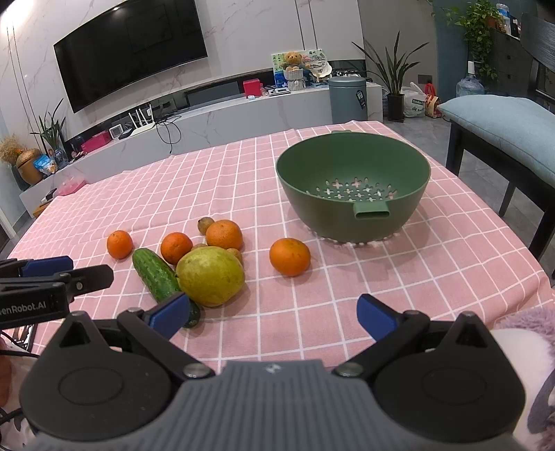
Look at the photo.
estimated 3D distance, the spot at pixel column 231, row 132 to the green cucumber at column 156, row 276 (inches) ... 63
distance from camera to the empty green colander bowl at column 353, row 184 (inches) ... 15
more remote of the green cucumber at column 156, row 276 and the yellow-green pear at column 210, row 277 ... green cucumber
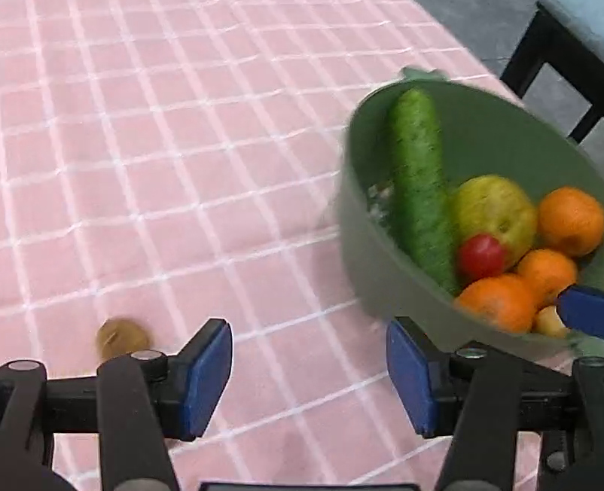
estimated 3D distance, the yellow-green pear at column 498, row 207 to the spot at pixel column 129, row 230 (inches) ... 8
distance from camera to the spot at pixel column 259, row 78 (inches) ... 17
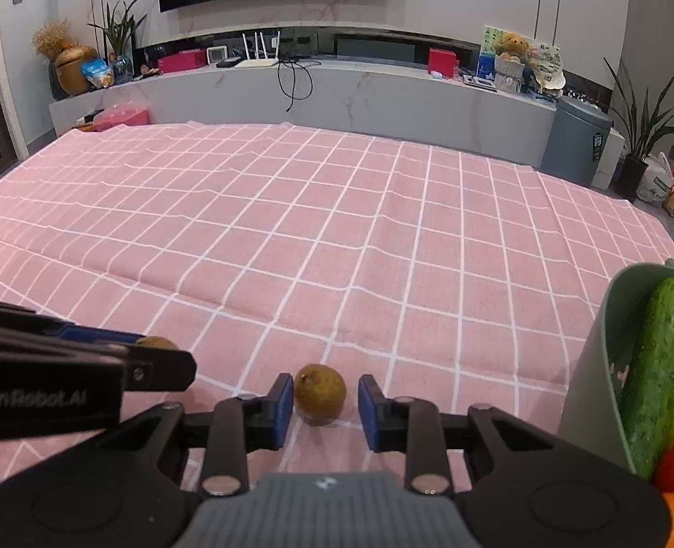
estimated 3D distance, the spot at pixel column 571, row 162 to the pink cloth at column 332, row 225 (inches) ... 52
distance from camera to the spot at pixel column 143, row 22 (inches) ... 59
